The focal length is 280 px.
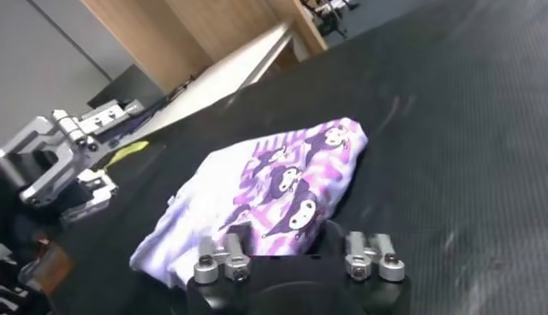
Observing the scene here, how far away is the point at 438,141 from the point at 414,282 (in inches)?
4.83

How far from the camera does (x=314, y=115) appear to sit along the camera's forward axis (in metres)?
0.396

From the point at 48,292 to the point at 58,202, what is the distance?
464 mm

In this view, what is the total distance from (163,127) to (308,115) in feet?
2.611

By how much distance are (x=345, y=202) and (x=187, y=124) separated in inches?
27.57

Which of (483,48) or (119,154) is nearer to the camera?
(483,48)

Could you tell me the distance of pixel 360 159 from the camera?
277mm

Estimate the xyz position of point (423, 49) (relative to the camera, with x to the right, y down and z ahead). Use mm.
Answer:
(183, -140, 345)

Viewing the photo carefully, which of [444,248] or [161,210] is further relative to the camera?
[161,210]

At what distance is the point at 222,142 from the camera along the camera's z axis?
554 millimetres

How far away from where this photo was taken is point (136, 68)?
149.6 centimetres

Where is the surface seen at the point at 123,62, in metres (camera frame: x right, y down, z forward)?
(-1.792, -1.177, 3.305)

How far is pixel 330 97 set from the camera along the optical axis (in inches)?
16.00

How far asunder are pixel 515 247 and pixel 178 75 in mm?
2176

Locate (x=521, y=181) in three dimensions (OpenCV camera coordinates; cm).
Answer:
(15.3, 1.1, 17.3)

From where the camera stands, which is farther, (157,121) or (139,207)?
(157,121)

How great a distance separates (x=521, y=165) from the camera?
179 millimetres

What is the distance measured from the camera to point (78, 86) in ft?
9.922

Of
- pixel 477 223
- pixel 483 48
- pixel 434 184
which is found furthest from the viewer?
pixel 483 48

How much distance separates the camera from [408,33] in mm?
396

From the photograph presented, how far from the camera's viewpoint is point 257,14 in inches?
57.41

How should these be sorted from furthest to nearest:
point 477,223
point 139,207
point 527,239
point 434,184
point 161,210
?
1. point 139,207
2. point 161,210
3. point 434,184
4. point 477,223
5. point 527,239

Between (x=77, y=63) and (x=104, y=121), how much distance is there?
3619 mm
